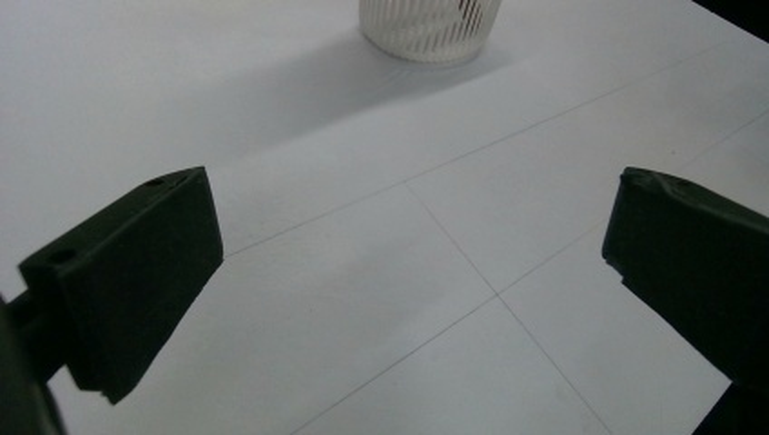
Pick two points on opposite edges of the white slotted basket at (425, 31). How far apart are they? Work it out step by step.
True size: about 11.0 cm
Edges: (363, 30), (490, 30)
Size in pixels = 490 - 363 = 127 px
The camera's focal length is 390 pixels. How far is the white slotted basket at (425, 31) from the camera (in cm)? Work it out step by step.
Depth = focal length * true size / size in pixels = 390 * 11.0 / 127 = 33.8 cm
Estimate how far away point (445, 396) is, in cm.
18.5
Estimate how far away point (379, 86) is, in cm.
31.5
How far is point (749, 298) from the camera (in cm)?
6.1
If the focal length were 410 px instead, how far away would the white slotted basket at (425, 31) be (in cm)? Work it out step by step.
Depth = focal length * true size / size in pixels = 410 * 11.0 / 127 = 35.5 cm
